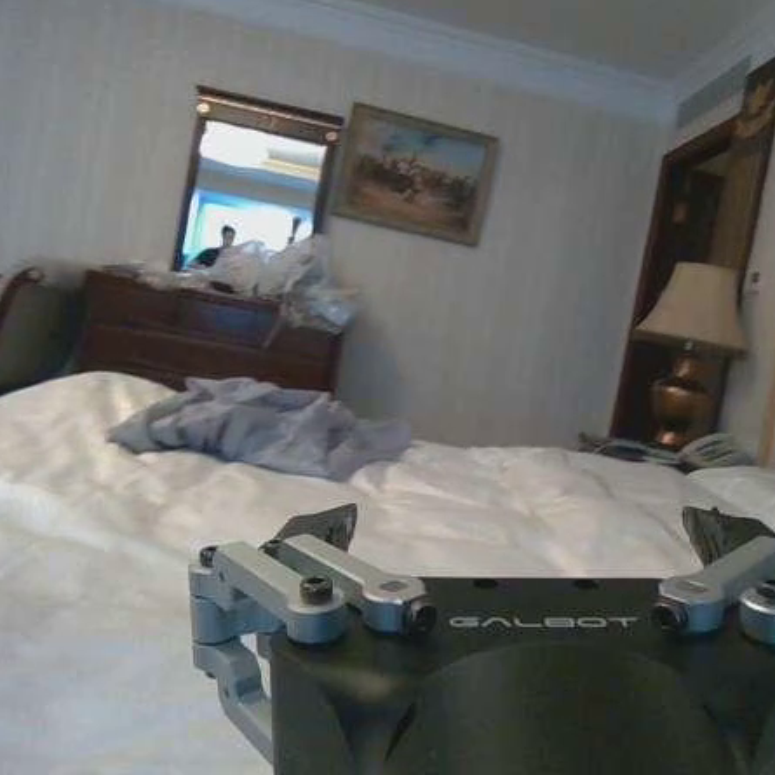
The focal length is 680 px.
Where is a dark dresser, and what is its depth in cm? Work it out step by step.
Pixel: (168, 338)
Endpoints: (87, 320), (337, 363)
Apparent span = √((337 − 87)² + (363 − 320)²) = 254 px
True span ≈ 113.0 cm
Depth = focal length × true span ÷ apparent span = 680 × 113.0 ÷ 254 = 302.5 cm
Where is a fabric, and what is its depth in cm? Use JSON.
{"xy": [241, 418], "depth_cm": 121.6}
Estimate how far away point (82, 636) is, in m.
0.549
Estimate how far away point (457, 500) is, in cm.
123.2
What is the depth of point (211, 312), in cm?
313.6
